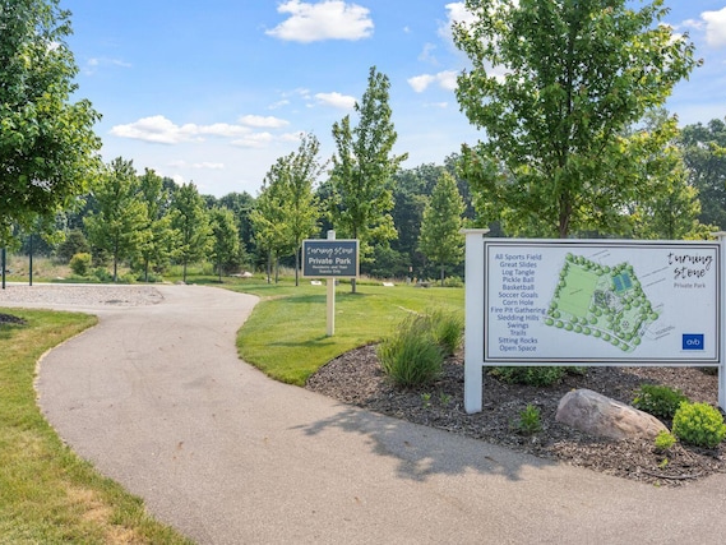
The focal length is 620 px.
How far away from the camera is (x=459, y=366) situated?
346 inches

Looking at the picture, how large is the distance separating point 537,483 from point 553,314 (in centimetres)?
258

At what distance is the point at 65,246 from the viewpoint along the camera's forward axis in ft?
167

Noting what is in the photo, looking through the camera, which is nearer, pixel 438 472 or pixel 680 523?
pixel 680 523

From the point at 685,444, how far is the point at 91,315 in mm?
13038

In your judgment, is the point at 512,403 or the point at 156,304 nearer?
the point at 512,403

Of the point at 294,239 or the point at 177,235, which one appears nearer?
the point at 294,239

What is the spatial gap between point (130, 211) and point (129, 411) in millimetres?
29887

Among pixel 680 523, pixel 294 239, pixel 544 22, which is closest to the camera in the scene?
pixel 680 523

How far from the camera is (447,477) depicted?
5.15 m

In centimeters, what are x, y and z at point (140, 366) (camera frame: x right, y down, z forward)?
(-345, 147, 969)

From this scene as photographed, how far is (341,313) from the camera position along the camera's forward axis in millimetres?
15781

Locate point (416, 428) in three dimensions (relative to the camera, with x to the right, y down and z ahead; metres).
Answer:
(0.57, 1.66, 6.58)

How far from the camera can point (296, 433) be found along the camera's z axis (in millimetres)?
6372

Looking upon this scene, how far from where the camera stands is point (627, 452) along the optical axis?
18.8ft

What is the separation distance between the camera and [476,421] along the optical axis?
22.1 feet

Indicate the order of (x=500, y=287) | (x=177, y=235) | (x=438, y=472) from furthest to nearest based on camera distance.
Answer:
(x=177, y=235) > (x=500, y=287) > (x=438, y=472)

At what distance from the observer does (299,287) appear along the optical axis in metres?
29.4

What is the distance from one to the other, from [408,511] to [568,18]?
7.46 metres

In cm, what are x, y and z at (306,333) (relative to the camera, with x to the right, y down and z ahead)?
(-111, 121, 1228)

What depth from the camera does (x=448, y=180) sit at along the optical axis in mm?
41104

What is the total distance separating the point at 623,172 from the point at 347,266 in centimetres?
539

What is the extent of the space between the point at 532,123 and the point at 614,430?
497 centimetres
